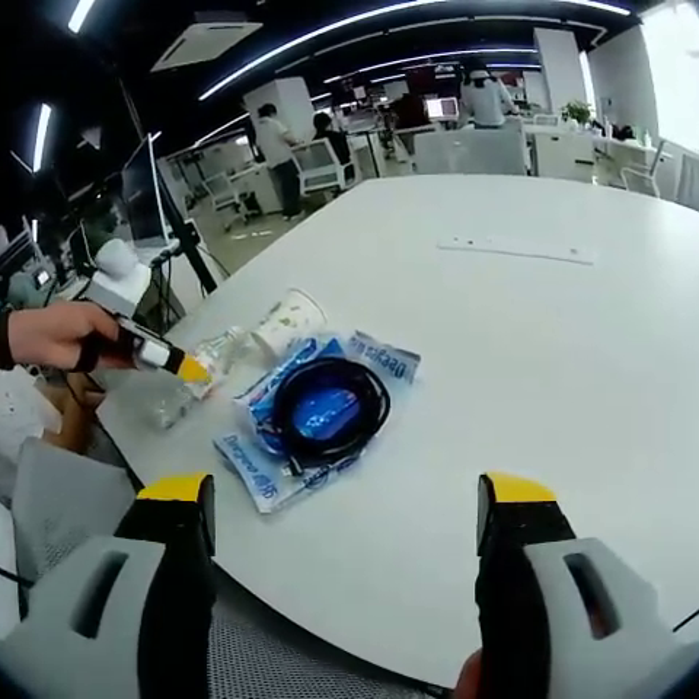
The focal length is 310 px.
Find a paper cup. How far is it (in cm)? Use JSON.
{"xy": [296, 319], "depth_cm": 37.9}
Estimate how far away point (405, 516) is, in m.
0.213
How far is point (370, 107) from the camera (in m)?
2.798
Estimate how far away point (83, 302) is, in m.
0.251
